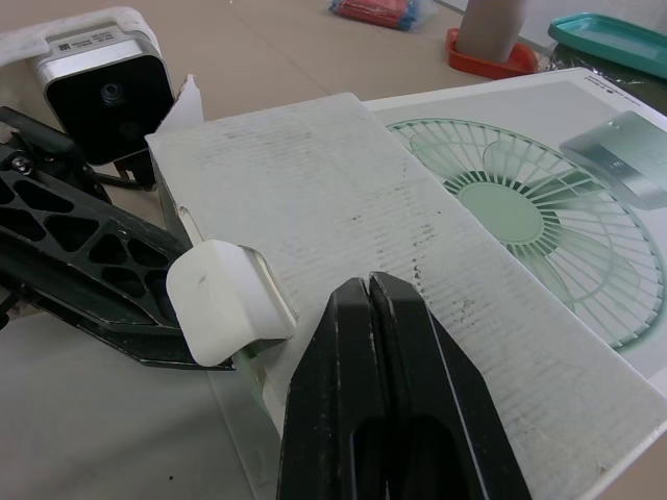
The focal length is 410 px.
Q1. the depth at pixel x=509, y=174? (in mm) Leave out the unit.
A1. 154

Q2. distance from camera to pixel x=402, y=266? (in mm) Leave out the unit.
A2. 115

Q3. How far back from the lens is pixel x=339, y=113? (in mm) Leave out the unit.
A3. 164

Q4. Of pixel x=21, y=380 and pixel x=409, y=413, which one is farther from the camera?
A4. pixel x=21, y=380

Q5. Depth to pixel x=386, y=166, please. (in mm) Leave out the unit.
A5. 146

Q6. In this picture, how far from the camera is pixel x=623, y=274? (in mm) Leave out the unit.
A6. 126

